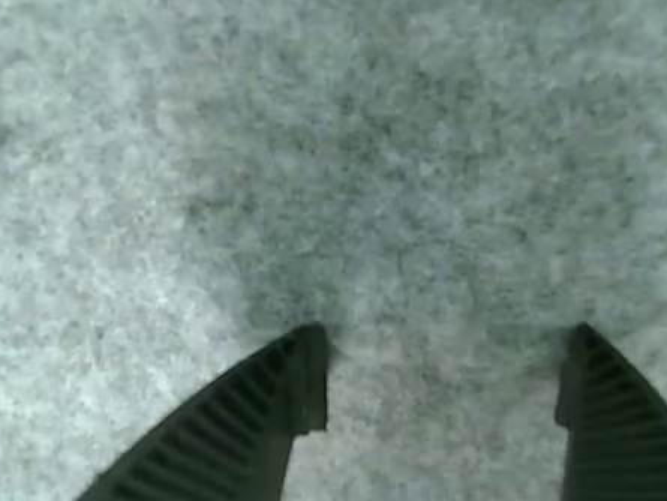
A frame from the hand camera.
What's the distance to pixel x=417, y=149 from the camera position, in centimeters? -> approx. 9.9 cm
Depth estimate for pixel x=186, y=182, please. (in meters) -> approx. 0.102 m
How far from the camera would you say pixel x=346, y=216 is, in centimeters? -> approx. 10.4 cm
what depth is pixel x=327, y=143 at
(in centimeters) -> approx. 9.9 cm
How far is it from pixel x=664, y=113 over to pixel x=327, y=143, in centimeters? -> approx. 4.9 cm
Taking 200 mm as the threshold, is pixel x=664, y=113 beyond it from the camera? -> no
